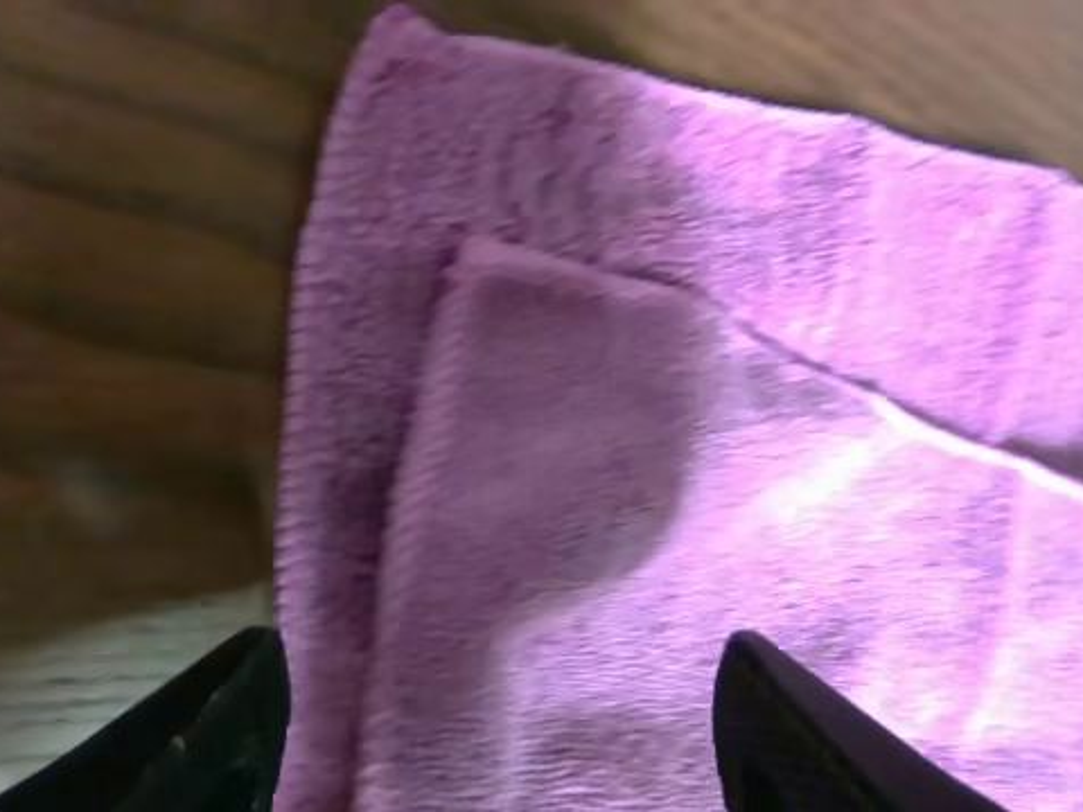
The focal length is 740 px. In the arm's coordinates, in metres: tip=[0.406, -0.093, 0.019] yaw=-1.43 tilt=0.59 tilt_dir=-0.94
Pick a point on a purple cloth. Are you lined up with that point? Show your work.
Purple cloth: pixel (842, 305)
Spot straight below the gripper: (421, 605)
Error right in the image: about 0.096 m
Error up in the image: about 0.045 m
Image right, in the arm's axes = (cos(yaw), sin(yaw)) = (cos(-1.43), sin(-1.43)) = (0.140, -0.990)
Image up, in the arm's axes = (-sin(yaw), cos(yaw)) = (0.990, 0.140)
Move = error right * image right + error up * image up = 0.096 * (0.140, -0.990) + 0.045 * (0.990, 0.140) = (0.058, -0.089) m
Goal = tip + move = (0.406, -0.093) + (0.058, -0.089) = (0.464, -0.182) m
Length of the move = sqrt(0.058^2 + (-0.089)^2) = 0.106 m
Lined up (within 0.02 m)? 0.106 >= 0.02, so no
